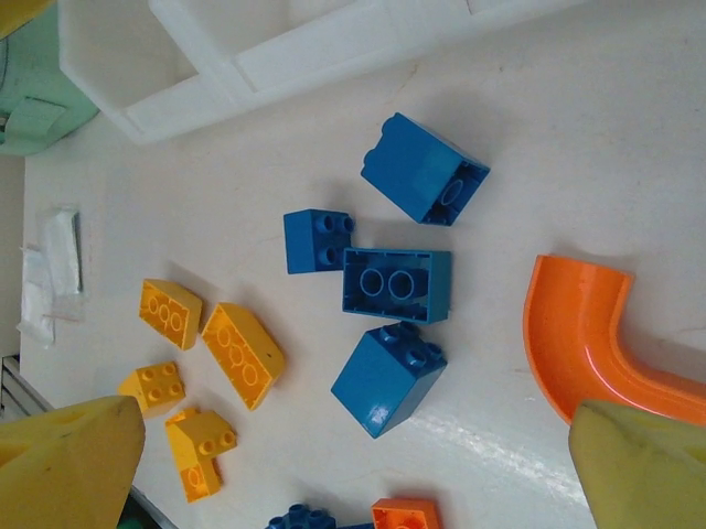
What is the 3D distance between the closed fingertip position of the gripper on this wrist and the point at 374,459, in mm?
157

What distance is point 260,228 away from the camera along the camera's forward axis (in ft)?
0.927

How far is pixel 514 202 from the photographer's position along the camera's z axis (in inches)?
7.29

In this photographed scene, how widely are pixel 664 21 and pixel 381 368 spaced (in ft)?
0.554

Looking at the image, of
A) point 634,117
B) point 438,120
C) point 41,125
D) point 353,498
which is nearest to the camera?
point 634,117

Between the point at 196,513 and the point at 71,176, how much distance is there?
0.364 m

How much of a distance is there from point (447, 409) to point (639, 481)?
137 mm

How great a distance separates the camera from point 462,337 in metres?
0.201

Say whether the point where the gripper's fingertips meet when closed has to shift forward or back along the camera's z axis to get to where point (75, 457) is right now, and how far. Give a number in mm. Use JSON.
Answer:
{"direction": "back", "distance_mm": 20}

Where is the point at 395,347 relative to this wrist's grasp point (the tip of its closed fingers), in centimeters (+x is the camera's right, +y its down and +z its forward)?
(1.9, 0.4, 10.0)

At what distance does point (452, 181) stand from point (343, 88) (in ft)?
0.322

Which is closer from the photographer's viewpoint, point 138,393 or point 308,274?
point 308,274

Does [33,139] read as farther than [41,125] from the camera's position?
Yes

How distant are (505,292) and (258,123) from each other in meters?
0.189

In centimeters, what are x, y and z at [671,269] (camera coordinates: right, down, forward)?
(11.4, 0.2, 15.3)

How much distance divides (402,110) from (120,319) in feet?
1.080

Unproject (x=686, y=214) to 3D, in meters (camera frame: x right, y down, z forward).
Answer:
(0.117, -0.018, 0.150)

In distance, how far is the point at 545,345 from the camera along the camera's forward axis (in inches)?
6.52

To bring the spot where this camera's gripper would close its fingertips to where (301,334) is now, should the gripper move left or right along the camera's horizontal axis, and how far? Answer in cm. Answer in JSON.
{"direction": "left", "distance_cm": 3.1}

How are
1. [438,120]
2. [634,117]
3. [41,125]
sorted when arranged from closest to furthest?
[634,117], [438,120], [41,125]

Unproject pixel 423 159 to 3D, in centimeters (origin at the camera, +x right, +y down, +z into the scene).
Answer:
(2.9, -4.3, 17.7)

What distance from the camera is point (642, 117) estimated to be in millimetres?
157

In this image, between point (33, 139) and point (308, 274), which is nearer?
point (308, 274)

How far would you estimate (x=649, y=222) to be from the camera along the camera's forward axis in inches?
6.16

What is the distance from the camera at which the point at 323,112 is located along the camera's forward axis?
24.8 cm

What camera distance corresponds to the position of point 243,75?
226 mm

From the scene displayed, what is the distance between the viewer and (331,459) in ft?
0.825
